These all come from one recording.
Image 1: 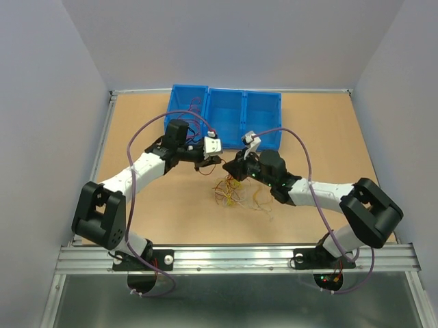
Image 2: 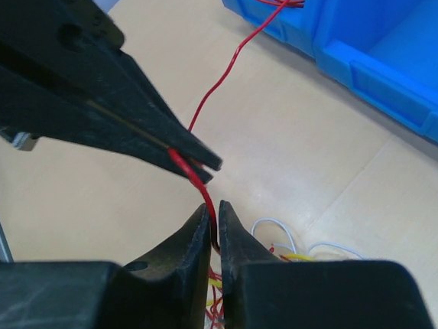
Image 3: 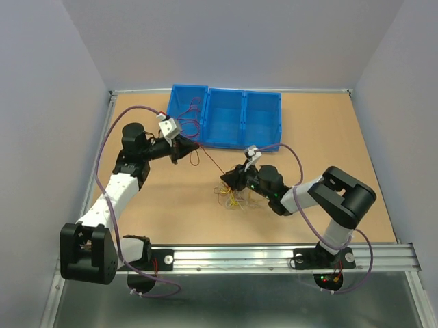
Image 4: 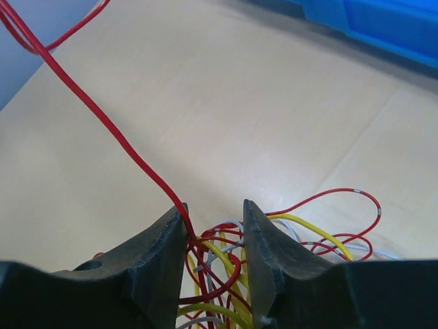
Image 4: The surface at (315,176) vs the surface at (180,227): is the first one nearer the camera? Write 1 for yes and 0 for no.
0
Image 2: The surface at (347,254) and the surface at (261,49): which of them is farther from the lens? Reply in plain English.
The surface at (261,49).
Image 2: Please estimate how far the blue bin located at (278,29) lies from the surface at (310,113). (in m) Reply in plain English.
Around 0.087 m, point to point.
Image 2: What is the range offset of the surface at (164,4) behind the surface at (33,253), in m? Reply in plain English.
That's about 0.106 m.
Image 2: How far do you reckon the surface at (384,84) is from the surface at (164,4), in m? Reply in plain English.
Just about 0.376 m.
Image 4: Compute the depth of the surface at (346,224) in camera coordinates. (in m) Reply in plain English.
0.177 m.
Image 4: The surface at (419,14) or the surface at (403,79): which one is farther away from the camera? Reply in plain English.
I'd go with the surface at (403,79).
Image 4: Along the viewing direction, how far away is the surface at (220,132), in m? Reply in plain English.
That's 0.252 m.
